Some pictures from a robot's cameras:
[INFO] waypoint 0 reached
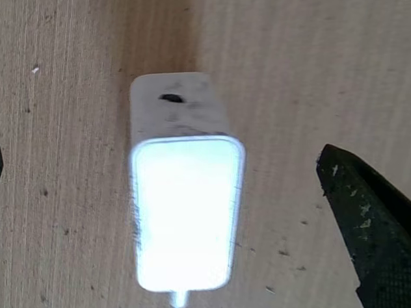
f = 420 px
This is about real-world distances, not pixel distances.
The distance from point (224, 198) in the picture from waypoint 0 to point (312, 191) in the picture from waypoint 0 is 8.6 cm.
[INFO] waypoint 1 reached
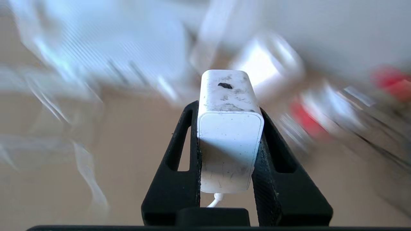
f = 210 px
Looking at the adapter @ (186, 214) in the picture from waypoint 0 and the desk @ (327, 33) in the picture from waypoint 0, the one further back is the desk.
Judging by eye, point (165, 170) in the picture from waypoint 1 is 8.2 cm from the camera.
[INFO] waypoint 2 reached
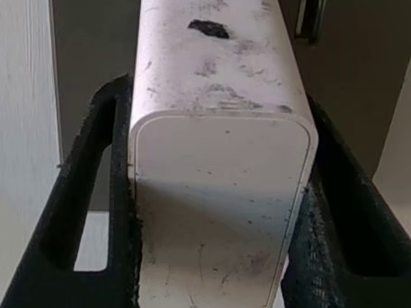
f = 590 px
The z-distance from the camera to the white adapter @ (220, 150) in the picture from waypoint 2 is 9.4 cm.
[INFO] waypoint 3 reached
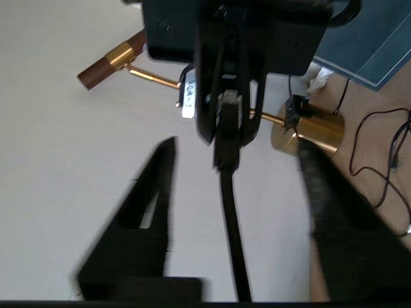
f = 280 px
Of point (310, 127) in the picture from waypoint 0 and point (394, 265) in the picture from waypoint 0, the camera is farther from point (310, 127) in the picture from waypoint 0.
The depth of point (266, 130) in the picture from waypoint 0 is 17.1 cm.
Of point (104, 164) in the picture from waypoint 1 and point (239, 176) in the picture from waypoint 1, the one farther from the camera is point (104, 164) in the picture from waypoint 1.
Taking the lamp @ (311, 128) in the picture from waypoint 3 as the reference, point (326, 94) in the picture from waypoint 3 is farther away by 11.7 cm.
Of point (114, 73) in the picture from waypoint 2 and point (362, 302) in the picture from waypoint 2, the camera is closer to point (362, 302) in the picture from waypoint 2.
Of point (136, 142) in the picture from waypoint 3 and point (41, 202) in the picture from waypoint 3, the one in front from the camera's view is point (41, 202) in the picture from waypoint 3.
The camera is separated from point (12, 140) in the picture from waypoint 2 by 16.2 cm.
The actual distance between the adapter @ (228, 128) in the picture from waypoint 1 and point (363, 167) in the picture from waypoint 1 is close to 52.6 cm.
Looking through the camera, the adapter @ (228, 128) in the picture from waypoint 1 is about 9.5 cm away.
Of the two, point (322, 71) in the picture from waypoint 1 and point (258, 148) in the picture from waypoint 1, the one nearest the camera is point (258, 148) in the picture from waypoint 1.
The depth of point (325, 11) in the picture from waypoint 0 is 16.5 cm.
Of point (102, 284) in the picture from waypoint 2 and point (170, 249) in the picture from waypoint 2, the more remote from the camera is point (170, 249) in the picture from waypoint 2.
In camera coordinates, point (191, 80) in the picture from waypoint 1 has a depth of 37.2 cm.
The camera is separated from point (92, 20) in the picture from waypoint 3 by 67.0 cm.
